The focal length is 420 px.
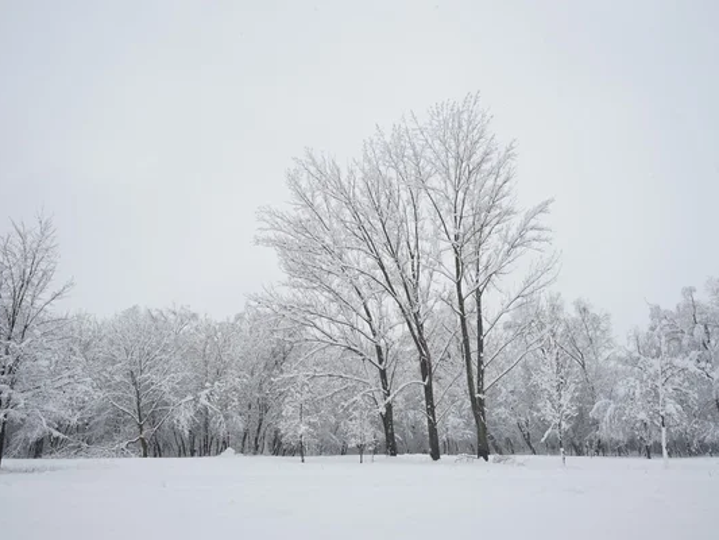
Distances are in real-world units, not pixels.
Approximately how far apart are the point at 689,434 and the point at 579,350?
9960mm

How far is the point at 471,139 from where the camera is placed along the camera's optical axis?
1592cm

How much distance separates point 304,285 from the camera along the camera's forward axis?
1801cm

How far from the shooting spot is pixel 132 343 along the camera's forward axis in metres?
34.3

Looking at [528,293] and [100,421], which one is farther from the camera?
[100,421]

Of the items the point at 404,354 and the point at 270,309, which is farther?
the point at 404,354

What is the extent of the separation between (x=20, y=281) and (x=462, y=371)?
2101cm

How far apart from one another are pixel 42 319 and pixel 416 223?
1833 centimetres

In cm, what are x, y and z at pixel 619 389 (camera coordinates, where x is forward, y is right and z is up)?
(2764, 1733, -792)

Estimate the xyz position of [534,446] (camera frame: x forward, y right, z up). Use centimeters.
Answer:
(4936, 2076, -2078)

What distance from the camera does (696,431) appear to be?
29647 mm

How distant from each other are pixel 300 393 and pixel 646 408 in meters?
21.3

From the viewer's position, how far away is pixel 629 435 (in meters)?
31.8

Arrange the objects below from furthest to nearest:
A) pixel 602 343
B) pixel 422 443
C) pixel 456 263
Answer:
1. pixel 422 443
2. pixel 602 343
3. pixel 456 263

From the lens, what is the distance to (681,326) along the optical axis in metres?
35.0

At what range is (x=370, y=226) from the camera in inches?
687

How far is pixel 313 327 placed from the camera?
17609 mm

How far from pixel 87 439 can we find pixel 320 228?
33.8 metres

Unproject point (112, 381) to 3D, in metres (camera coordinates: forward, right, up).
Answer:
(33.75, -19.49, -8.78)

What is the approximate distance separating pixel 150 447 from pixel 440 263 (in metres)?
36.9

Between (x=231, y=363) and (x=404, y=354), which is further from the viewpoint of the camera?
(x=231, y=363)

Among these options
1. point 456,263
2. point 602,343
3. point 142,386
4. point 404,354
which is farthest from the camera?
point 602,343

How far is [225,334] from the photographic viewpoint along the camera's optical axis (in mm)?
41356
